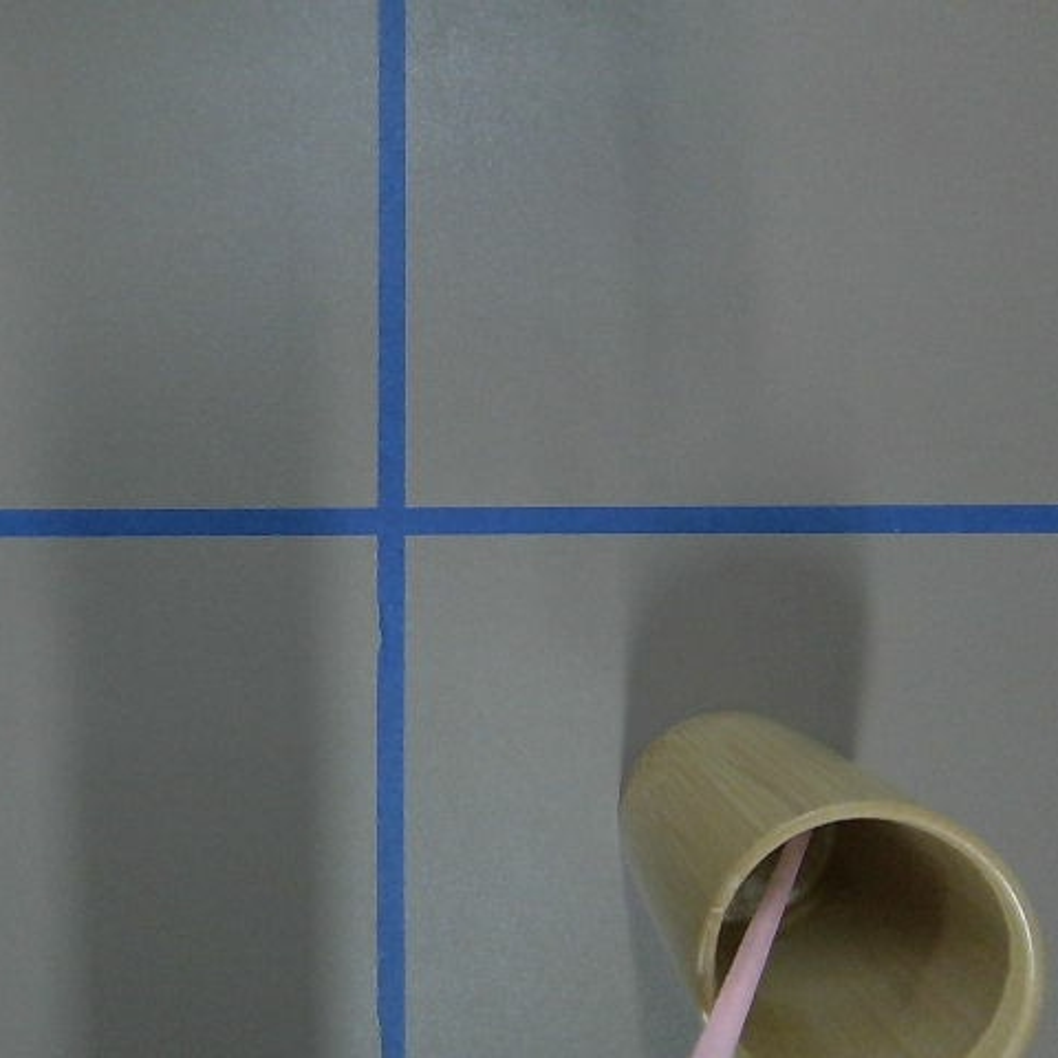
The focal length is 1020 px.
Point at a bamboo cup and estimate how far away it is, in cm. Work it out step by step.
Pixel: (907, 957)
Edge pixels: (640, 884), (1017, 884)
Size in the image = 1017 - 640 = 377 px
True size ≈ 10.3 cm
Distance from the camera = focal length × true size / size in the image = 1020 × 10.3 / 377 = 27.9 cm
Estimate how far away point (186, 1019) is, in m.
0.372
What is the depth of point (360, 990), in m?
0.370
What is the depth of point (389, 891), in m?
0.370
